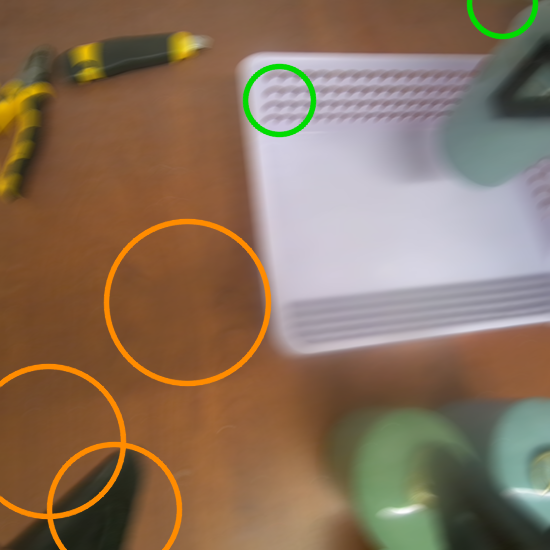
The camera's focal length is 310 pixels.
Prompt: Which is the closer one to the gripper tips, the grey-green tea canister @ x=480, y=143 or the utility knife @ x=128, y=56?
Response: the grey-green tea canister

